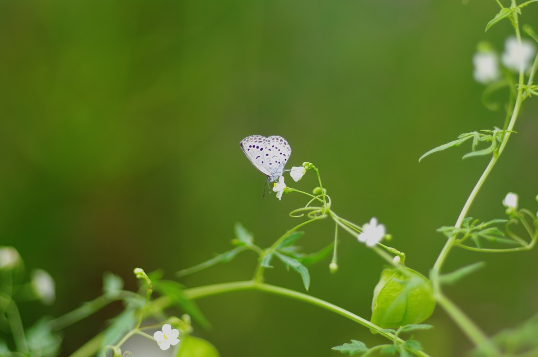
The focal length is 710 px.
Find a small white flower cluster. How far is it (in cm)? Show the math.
Pixel: (294, 176)
Opposite edges: (274, 191), (307, 163)
Size in the image = √((307 − 274)² + (191 − 163)²) = 43 px
Real size ≈ 1.5 cm
Distance from the camera = focal length × real size / size in the image = 710 × 1.5 / 43 = 24.8 cm
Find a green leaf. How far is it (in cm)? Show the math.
Pixel: (213, 261)
Opposite edges: (176, 275), (247, 247)
Size in the image = √((247 − 176)² + (275 − 247)²) = 76 px
Real size ≈ 2.8 cm
Distance from the camera = focal length × real size / size in the image = 710 × 2.8 / 76 = 26.2 cm
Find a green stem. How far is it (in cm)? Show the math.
Pixel: (275, 244)
Opposite edges: (252, 279), (323, 215)
Size in the image = √((323 − 252)² + (279 − 215)²) = 96 px
Real size ≈ 3.5 cm
Distance from the camera = focal length × real size / size in the image = 710 × 3.5 / 96 = 25.9 cm
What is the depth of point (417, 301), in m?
0.22
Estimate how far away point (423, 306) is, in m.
0.22
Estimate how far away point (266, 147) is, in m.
0.30
